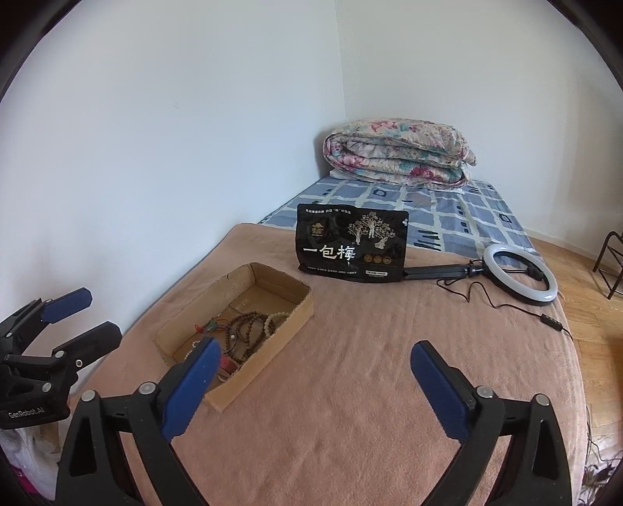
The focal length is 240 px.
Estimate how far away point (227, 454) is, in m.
0.239
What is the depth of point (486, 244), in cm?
60.7
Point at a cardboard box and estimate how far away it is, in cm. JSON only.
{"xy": [256, 287], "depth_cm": 50.7}
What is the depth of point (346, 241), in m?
0.499
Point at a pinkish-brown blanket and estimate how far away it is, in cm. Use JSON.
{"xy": [336, 424], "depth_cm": 27.5}
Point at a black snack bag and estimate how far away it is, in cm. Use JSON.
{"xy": [351, 243], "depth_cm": 49.9}
